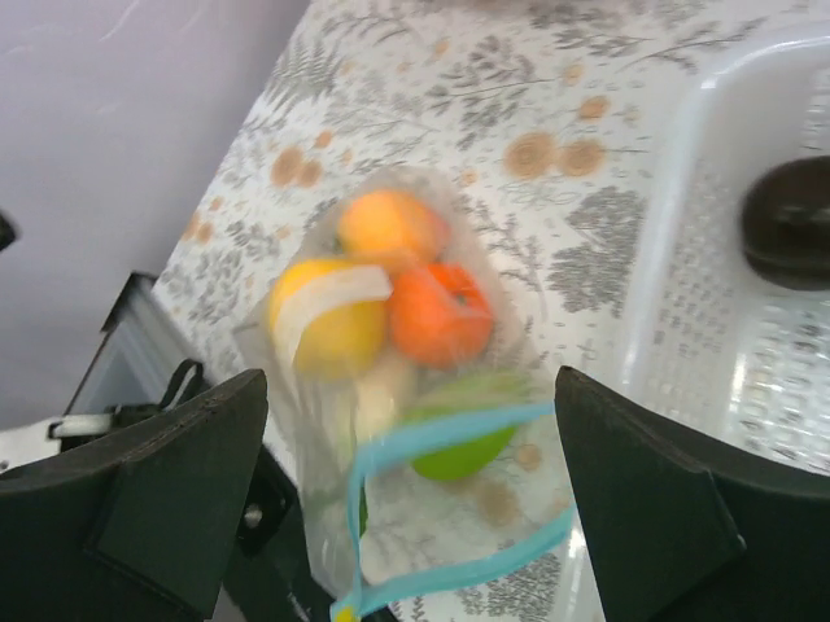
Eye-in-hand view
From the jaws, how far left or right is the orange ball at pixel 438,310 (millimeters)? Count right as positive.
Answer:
16
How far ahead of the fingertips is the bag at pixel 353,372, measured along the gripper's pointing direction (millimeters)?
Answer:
95
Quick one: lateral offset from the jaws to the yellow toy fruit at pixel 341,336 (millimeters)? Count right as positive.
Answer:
-45
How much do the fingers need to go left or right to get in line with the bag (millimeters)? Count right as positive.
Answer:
-37
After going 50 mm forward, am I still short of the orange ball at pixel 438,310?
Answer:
yes
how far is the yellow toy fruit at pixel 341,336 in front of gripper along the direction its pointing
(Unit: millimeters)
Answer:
113
